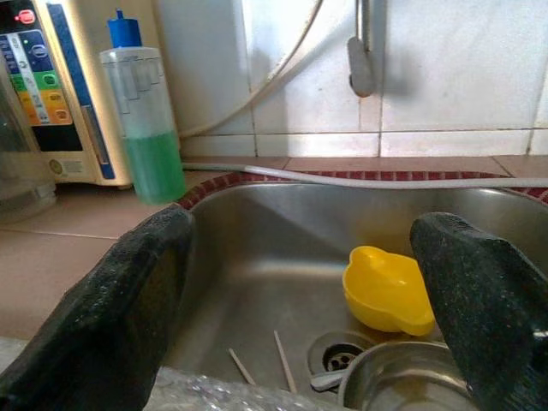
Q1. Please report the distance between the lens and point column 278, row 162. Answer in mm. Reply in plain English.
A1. Point column 278, row 162 sits about 523 mm away.

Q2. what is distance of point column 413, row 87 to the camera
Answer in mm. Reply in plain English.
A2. About 463 mm.

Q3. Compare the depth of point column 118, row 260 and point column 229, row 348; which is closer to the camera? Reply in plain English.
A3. Should be point column 118, row 260.

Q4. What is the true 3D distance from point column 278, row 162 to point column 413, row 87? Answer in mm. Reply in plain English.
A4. It comes to 215 mm.

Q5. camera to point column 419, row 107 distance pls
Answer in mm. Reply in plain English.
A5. Maybe 471 mm.

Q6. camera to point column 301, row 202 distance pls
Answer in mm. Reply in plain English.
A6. Roughly 466 mm from the viewpoint.

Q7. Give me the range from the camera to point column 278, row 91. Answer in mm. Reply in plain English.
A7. It's 504 mm away.

